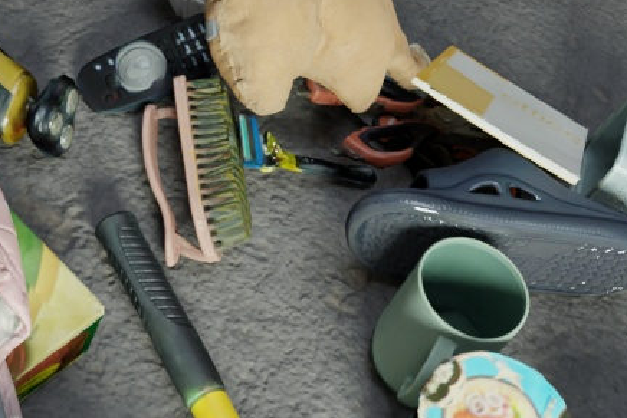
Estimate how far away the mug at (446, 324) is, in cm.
91.7
